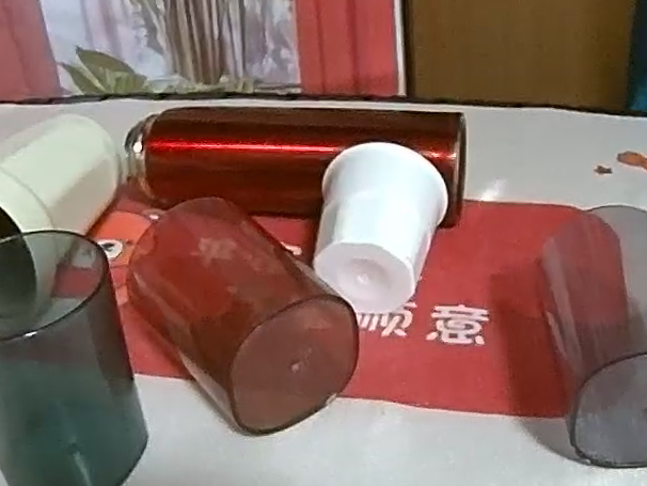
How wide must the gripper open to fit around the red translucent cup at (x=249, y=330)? 6.4 cm
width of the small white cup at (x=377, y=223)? 5.5 cm
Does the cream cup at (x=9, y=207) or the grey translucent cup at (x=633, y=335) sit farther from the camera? The cream cup
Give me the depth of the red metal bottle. 42.6 cm
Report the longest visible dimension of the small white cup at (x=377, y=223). 8.5 cm
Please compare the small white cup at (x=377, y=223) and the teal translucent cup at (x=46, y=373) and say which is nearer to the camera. The teal translucent cup
